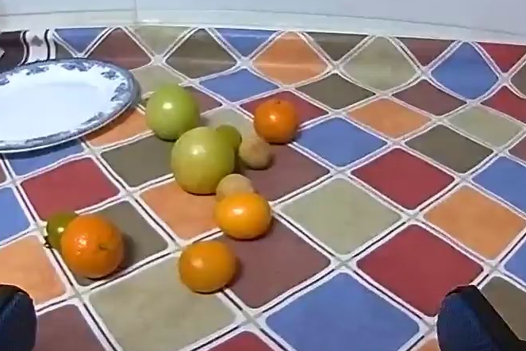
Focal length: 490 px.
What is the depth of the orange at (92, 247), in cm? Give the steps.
Real size ~ 4.0 cm
Edges: (92, 214), (92, 278)
Size in the image = 278 - 214 = 64 px
Distance = focal length * real size / size in the image = 490 * 4.0 / 64 = 30.6 cm
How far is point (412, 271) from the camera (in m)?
0.306
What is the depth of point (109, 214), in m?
0.359
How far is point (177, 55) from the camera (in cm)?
60.2
